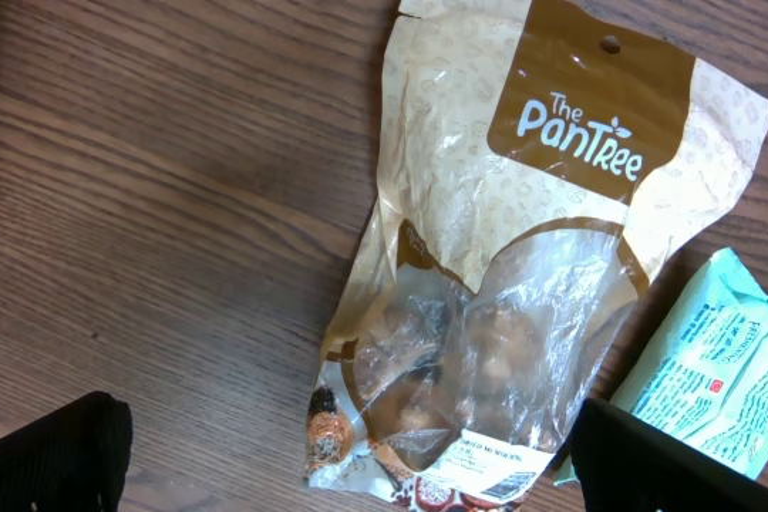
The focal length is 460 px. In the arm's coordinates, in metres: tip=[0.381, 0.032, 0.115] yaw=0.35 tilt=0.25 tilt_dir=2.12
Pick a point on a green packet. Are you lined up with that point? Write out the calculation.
Green packet: pixel (708, 386)
Spot straight below the gripper: (353, 280)
Error right in the image ≈ 0.148 m
Error up in the image ≈ -0.037 m
Image right, in the arm's axes = (cos(yaw), sin(yaw)) = (cos(0.35), sin(0.35)) = (0.939, 0.343)
Image up, in the arm's axes = (-sin(yaw), cos(yaw)) = (-0.343, 0.939)
Move = error right × image right + error up × image up = 0.148 × (0.939, 0.343) + (-0.037) × (-0.343, 0.939) = (0.152, 0.016) m
Goal = tip + move = (0.381, 0.032) + (0.152, 0.016) = (0.533, 0.048) m
Distance to move = √(0.152² + 0.016²) = 0.153 m
Lined up (within 0.02 m)? 0.153 ≥ 0.02, so no
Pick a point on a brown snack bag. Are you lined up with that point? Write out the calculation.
Brown snack bag: pixel (573, 140)
Spot straight below the gripper: (353, 280)
Error right in the image ≈ 0.076 m
Error up in the image ≈ 0.060 m
Image right, in the arm's axes = (cos(yaw), sin(yaw)) = (cos(0.35), sin(0.35)) = (0.939, 0.343)
Image up, in the arm's axes = (-sin(yaw), cos(yaw)) = (-0.343, 0.939)
Move = error right × image right + error up × image up = 0.076 × (0.939, 0.343) + 0.060 × (-0.343, 0.939) = (0.051, 0.082) m
Goal = tip + move = (0.381, 0.032) + (0.051, 0.082) = (0.432, 0.114) m
Distance to move = √(0.051² + 0.082²) = 0.097 m
Lined up (within 0.02 m)? 0.097 ≥ 0.02, so no
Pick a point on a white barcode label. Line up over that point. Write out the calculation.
White barcode label: pixel (491, 468)
Spot straight below the gripper: (353, 280)
Error right in the image ≈ 0.057 m
Error up in the image ≈ -0.070 m
Image right, in the arm's axes = (cos(yaw), sin(yaw)) = (cos(0.35), sin(0.35)) = (0.939, 0.343)
Image up, in the arm's axes = (-sin(yaw), cos(yaw)) = (-0.343, 0.939)
Move = error right × image right + error up × image up = 0.057 × (0.939, 0.343) + (-0.070) × (-0.343, 0.939) = (0.078, -0.046) m
Goal = tip + move = (0.381, 0.032) + (0.078, -0.046) = (0.459, -0.014) m
Distance to move = √(0.078² + (-0.046)²) = 0.091 m
Lined up to begin with (within 0.02 m)? 0.091 ≥ 0.02, so no
